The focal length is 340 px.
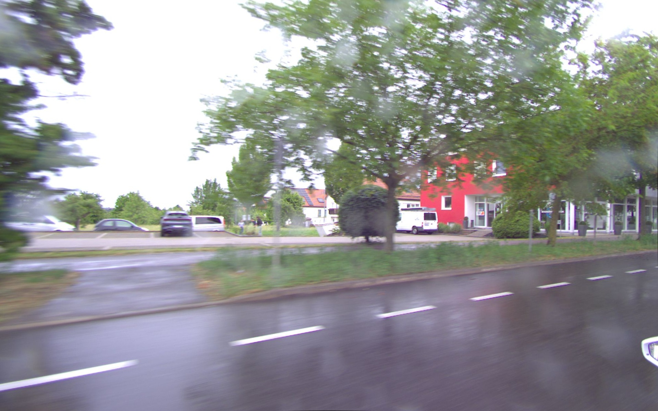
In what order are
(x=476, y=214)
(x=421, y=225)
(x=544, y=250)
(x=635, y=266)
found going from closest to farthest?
(x=635, y=266)
(x=544, y=250)
(x=421, y=225)
(x=476, y=214)

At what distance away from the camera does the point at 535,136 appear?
9.54m

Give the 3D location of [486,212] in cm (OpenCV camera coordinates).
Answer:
(1430, 38, 3121)

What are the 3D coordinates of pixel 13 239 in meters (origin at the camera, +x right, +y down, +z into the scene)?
(-5.62, 0.54, 5.96)

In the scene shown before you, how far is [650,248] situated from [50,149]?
19381 mm

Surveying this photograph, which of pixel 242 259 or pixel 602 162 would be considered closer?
pixel 242 259

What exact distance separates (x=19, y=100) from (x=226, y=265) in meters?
4.51

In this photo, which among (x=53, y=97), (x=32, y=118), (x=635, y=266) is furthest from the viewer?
(x=635, y=266)

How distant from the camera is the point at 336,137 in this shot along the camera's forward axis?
315 inches

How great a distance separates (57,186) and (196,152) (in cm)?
257

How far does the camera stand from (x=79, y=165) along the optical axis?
243 inches

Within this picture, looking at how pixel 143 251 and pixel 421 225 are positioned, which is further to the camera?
pixel 421 225

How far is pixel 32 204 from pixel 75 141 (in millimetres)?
1301

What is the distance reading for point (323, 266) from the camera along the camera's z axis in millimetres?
6817

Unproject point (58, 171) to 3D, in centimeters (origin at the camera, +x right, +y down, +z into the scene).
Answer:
(-525, -68, 650)

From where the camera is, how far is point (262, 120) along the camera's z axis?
7101 mm

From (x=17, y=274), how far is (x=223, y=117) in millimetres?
4620

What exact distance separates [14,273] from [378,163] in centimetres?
746

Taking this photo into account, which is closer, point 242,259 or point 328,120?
point 328,120

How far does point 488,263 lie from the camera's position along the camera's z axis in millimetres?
8446

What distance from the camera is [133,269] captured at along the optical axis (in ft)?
23.9

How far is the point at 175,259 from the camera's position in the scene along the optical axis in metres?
8.62

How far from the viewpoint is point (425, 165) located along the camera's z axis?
10342 mm
